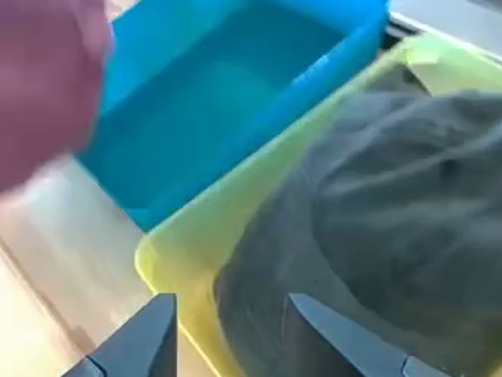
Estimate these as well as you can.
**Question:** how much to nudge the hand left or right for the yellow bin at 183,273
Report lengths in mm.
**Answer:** 18mm left

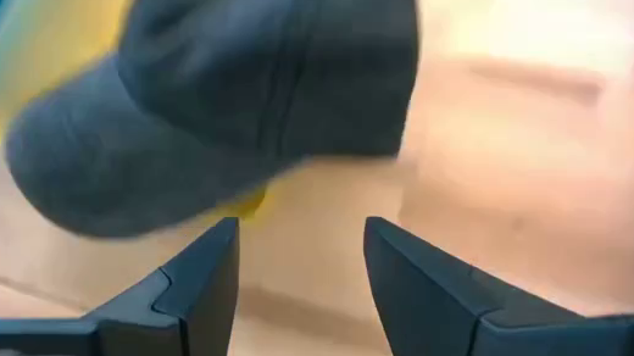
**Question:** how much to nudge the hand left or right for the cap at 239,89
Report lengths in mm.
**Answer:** 20mm left

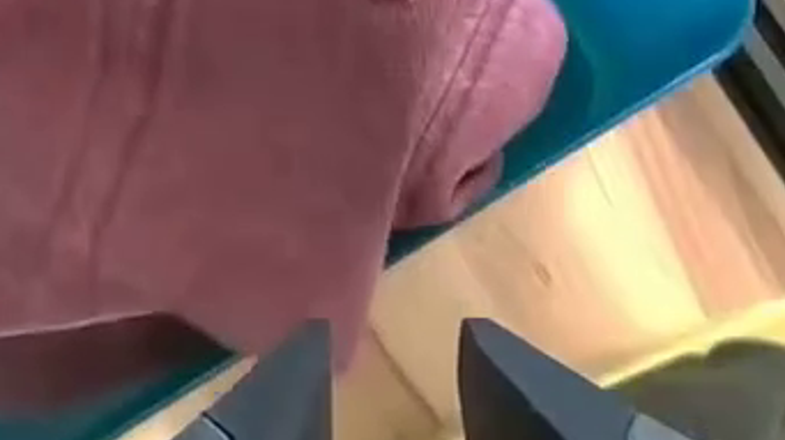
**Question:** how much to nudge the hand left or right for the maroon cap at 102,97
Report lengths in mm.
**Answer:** 53mm left

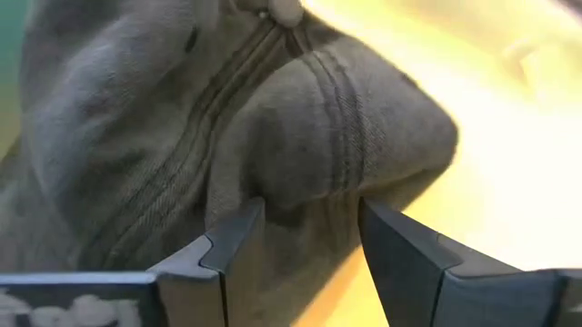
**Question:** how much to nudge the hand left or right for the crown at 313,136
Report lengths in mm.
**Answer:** 3mm left

